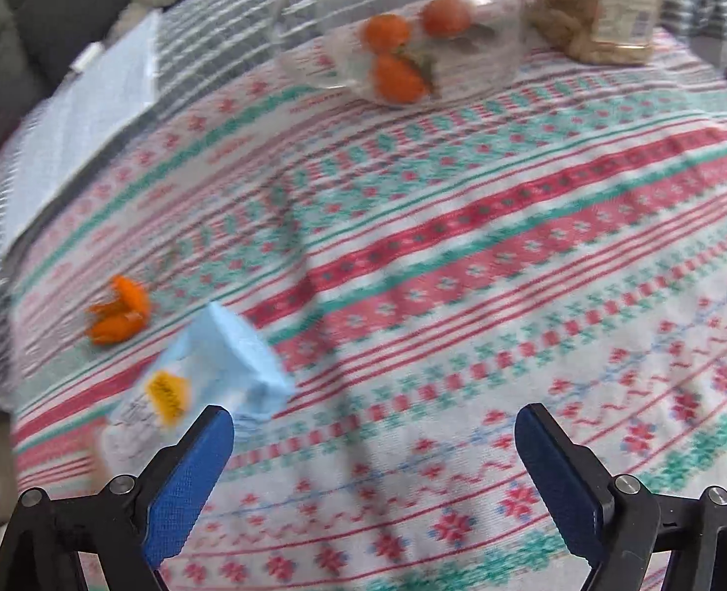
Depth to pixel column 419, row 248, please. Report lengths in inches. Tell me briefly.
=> The camera sees pixel column 419, row 248 at a depth of 6.8 inches.
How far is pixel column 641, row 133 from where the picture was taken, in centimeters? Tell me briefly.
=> The camera sees pixel column 641, row 133 at a depth of 15.1 centimeters.
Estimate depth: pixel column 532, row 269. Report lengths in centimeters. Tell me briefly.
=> Pixel column 532, row 269 has a depth from the camera of 15.4 centimeters.
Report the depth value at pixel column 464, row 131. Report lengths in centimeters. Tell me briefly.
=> In this image, the depth of pixel column 464, row 131 is roughly 19.8 centimeters.
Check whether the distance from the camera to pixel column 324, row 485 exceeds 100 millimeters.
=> yes
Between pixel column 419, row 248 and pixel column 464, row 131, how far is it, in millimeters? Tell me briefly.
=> Measured in 3D, the distance from pixel column 464, row 131 to pixel column 419, row 248 is 95 millimeters.
